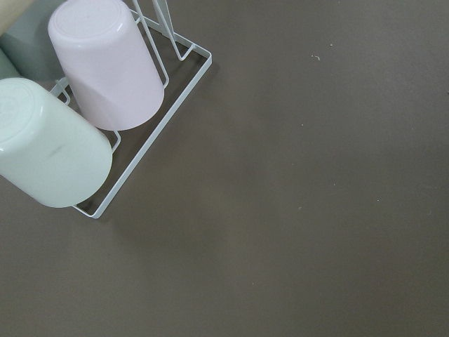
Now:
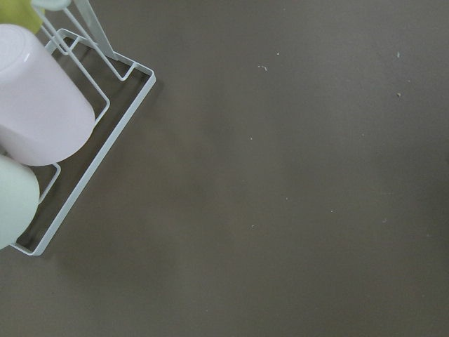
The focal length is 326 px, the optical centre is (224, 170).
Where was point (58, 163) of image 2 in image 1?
[119, 133]
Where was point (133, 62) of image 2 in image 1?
[192, 44]
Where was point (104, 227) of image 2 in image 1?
[157, 197]
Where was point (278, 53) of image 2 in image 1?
[331, 44]
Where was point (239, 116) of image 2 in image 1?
[291, 102]
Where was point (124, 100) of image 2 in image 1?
[181, 80]
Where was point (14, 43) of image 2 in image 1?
[111, 13]
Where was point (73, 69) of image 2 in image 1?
hidden
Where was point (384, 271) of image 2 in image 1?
[425, 261]
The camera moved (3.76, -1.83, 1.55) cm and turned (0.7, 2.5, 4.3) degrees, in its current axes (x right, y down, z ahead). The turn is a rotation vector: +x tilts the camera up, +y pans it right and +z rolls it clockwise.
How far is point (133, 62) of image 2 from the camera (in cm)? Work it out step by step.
Match in image 1: (192, 44)
Lens distortion: small
With the camera's turn undone = (192, 44) rotated by (-0.7, -2.5, -4.3) degrees = (169, 51)
Parallax in x = 169 - 133 = 36 px
Pixels from centre = 169 - 224 = -55 px
Depth = (focal length * move right - pixels from centre * move ahead) / parallax = (326 * 3.76 - (-55) * 1.55) / 36 = (1225.76 - (-85.25)) / 36 = 1311.01 / 36 = 36.4 cm
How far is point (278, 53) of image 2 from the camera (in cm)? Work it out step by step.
Match in image 1: (331, 44)
Lens distortion: small
With the camera's turn undone = (331, 44) rotated by (-0.7, -2.5, -4.3) degrees = (306, 43)
Parallax in x = 306 - 278 = 28 px
Pixels from centre = 306 - 224 = 82 px
Depth = (focal length * move right - pixels from centre * move ahead) / parallax = (326 * 3.76 - 82 * 1.55) / 28 = (1225.76 - 127.1) / 28 = 1098.66 / 28 = 39.2 cm
